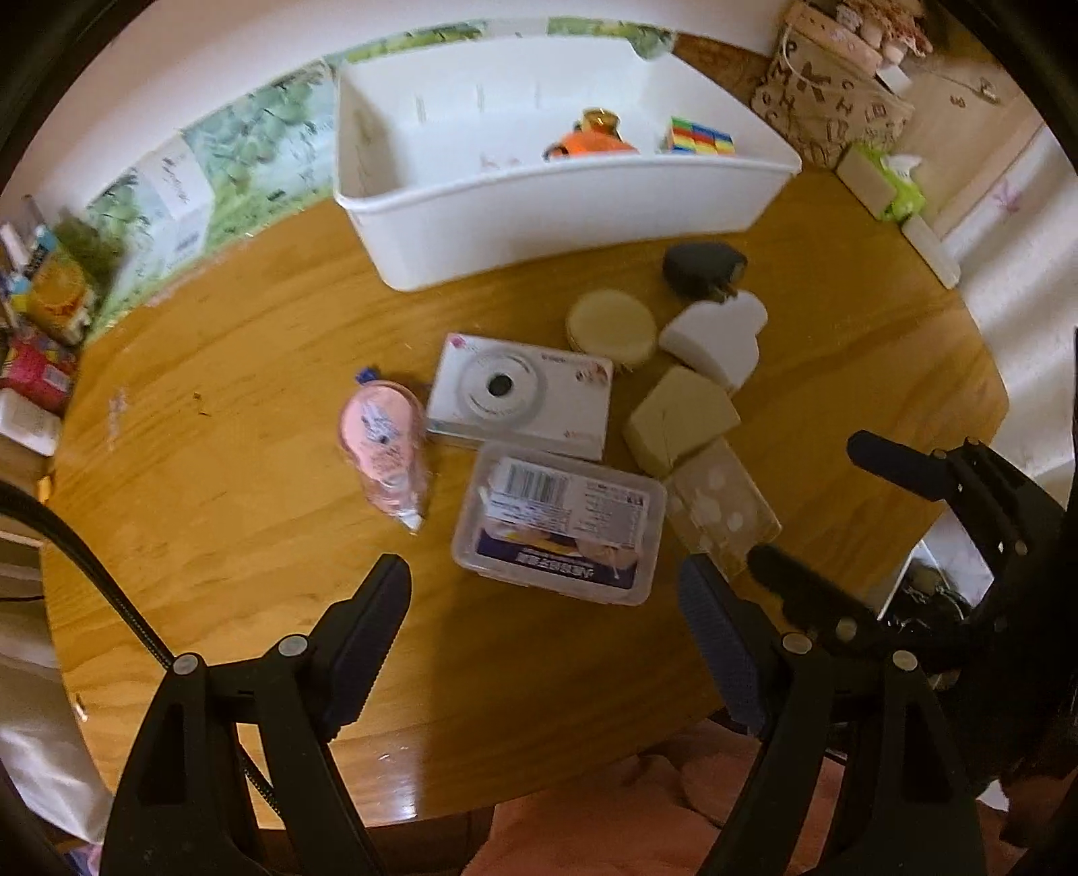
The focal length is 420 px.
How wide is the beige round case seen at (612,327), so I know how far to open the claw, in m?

around 0.054 m

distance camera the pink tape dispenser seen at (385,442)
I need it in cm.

around 19.5 cm

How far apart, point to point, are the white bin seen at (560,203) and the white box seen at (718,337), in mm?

around 119 mm

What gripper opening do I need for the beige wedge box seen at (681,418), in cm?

around 4.0 cm

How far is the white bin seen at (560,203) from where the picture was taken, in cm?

around 20.0 cm

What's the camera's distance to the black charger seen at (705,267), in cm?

around 23.2 cm

